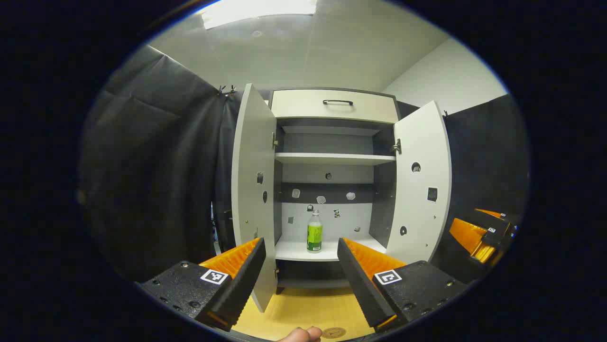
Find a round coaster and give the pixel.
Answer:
(334, 332)

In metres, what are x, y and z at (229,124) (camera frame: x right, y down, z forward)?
(-0.485, -0.367, 0.870)

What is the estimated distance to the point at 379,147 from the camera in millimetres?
658

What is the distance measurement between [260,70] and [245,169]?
198.8 centimetres

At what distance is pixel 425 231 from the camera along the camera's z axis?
0.903 feet

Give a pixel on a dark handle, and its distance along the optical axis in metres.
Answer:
(337, 102), 0.503 metres

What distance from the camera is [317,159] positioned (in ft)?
1.953

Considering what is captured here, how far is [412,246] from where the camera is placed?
0.312 metres

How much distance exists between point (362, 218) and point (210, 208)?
88.7cm

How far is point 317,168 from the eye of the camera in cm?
76.6

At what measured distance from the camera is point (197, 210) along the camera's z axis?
25.51 inches

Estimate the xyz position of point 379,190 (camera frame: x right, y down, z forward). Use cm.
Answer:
(37.0, 9.7, 66.9)

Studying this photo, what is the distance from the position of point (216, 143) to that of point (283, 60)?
4.798 ft

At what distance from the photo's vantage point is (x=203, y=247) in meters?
0.645

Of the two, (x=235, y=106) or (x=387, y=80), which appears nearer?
(x=235, y=106)

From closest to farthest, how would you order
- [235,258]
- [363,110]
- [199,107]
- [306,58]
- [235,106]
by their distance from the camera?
[235,258] → [363,110] → [199,107] → [235,106] → [306,58]

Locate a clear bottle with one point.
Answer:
(314, 232)

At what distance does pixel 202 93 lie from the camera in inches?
25.04

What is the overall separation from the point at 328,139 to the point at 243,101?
56.0cm

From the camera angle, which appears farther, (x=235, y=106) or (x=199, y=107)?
(x=235, y=106)
